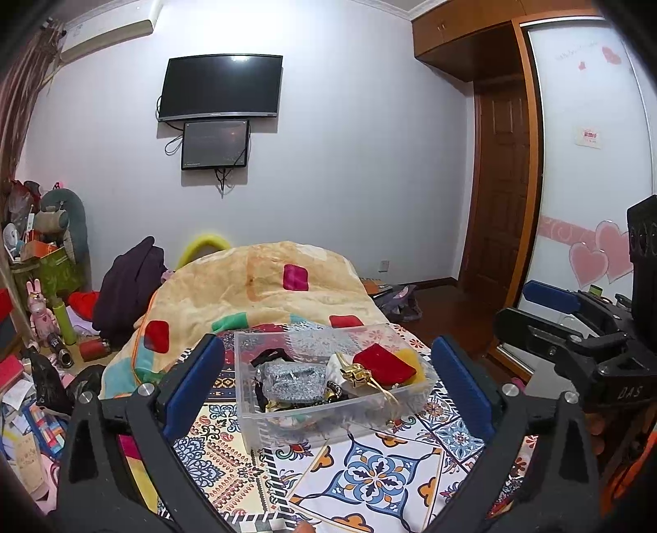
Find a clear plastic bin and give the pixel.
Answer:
[328,394]

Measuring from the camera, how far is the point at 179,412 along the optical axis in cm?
6.2

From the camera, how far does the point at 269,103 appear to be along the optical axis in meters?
1.23

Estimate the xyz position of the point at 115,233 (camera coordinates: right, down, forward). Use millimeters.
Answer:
(-1372, -198, 1180)

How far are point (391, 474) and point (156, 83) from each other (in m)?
1.93

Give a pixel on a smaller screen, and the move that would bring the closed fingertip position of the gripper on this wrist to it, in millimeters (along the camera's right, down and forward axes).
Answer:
(215, 144), offset (-641, -719, 1081)

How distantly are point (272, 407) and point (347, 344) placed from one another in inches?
7.64

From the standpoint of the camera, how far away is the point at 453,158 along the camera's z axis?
1.90 meters

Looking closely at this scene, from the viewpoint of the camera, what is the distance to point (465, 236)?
84.59 inches

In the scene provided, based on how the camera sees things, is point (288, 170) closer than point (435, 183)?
Yes

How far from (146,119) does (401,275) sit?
7.367 ft

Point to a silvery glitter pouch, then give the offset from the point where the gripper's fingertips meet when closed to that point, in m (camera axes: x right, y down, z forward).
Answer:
(289, 379), offset (-0.045, 0.098, 0.136)

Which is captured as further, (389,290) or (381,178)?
(381,178)

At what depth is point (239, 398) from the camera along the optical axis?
224 mm

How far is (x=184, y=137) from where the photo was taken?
112.9 centimetres

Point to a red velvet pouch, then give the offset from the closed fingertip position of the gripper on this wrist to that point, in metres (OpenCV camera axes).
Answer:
(384, 365), offset (0.071, 0.094, 0.169)

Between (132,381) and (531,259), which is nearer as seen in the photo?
(132,381)

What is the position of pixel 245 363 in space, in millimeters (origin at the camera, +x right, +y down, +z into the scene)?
(-131, 154, 359)

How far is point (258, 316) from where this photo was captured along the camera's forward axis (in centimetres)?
59.9

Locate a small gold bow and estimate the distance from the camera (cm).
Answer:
(356, 375), 27.5 cm

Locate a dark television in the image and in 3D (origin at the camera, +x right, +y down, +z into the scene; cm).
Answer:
(221, 86), at (-61.8, -103.0, 109.4)

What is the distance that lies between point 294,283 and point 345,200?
1.05m

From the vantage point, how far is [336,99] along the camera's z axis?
1424 mm
